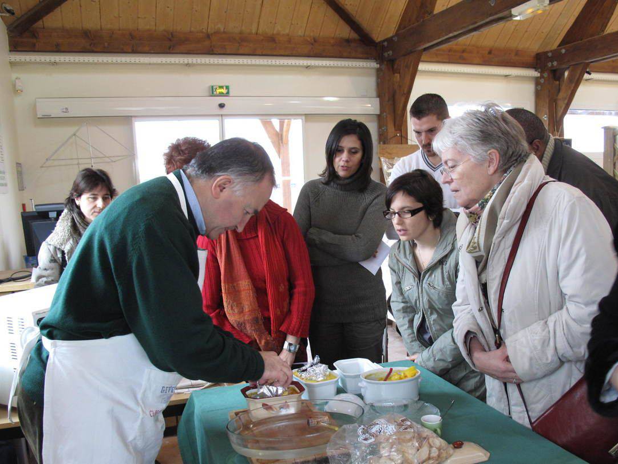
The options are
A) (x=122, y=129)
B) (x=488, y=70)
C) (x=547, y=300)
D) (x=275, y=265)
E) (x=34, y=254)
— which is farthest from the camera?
(x=488, y=70)

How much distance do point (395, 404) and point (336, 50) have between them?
6019mm

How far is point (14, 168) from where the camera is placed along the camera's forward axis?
17.3ft

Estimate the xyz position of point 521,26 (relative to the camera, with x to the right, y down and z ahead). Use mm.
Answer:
(2962, -2865, 7112)

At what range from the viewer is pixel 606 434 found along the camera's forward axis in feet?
3.64

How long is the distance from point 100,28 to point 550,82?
6209 millimetres

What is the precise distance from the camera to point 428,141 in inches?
101

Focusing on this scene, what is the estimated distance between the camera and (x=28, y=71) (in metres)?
5.66

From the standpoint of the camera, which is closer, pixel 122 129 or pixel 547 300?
pixel 547 300

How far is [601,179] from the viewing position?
6.65ft

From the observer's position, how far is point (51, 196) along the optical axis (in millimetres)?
5846

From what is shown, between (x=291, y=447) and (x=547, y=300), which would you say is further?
(x=547, y=300)

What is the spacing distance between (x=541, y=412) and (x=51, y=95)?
230 inches

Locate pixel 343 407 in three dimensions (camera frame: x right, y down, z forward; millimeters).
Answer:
(89, 456, 1341)

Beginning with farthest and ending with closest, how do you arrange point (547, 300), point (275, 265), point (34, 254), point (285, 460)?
point (34, 254), point (275, 265), point (547, 300), point (285, 460)

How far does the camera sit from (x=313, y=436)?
1190 millimetres

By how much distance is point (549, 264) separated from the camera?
4.45ft

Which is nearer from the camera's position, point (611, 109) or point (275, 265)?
point (275, 265)

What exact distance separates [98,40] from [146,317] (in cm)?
543

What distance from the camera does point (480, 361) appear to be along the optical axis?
148cm

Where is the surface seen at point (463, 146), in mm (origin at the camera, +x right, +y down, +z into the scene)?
(450, -248, 1486)

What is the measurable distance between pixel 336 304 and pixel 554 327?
3.55 feet

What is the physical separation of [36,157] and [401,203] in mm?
5092
